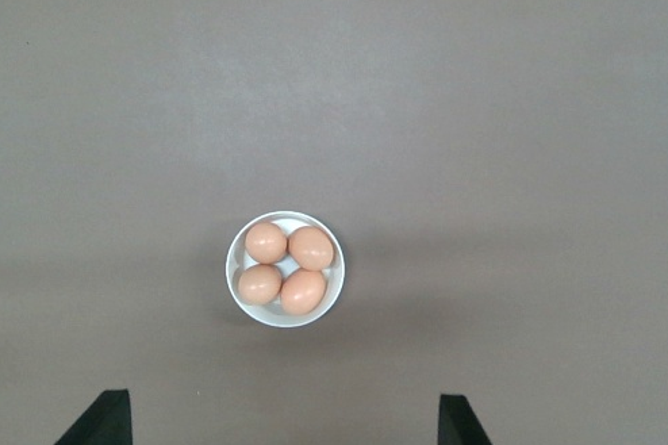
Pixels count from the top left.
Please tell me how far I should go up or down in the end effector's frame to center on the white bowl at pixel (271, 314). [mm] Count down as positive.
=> 86
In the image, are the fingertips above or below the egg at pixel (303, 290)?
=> Below
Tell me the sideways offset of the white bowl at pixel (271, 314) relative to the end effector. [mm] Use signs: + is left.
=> 40
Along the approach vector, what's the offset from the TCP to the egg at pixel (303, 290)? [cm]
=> 35.7
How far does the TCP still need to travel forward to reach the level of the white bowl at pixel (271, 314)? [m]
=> 0.368
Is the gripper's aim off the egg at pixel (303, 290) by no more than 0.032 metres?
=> No
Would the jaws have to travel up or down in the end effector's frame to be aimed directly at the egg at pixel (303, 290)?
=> down
